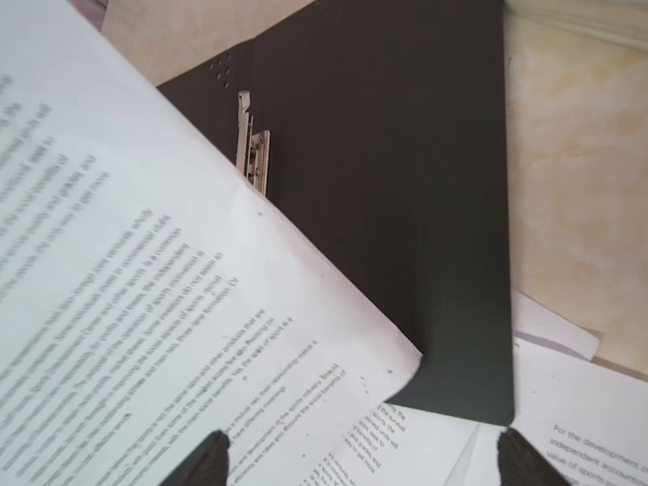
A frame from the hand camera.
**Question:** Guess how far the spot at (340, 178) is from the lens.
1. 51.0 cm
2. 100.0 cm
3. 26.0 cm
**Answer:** 3

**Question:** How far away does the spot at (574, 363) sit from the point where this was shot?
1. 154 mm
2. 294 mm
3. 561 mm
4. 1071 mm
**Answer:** 1

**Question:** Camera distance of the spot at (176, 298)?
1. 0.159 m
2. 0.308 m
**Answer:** 1

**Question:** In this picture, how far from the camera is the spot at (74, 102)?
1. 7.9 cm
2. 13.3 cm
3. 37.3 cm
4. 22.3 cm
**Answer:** 2

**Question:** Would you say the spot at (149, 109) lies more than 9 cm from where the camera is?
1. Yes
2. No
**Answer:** 1

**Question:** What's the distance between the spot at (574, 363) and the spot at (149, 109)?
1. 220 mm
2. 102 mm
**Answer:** 1

